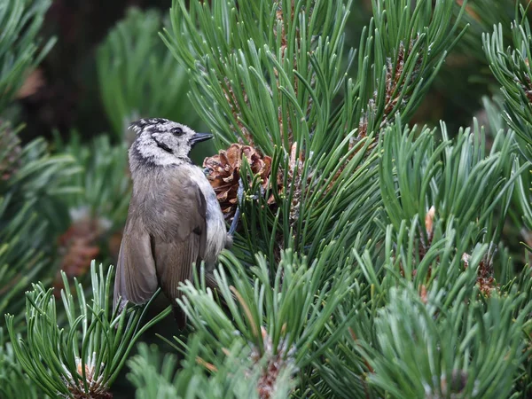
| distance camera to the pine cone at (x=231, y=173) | 0.463 metres |
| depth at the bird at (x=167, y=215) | 0.574 metres |
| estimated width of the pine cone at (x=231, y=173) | 0.027 metres |
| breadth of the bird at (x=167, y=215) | 0.051 metres |
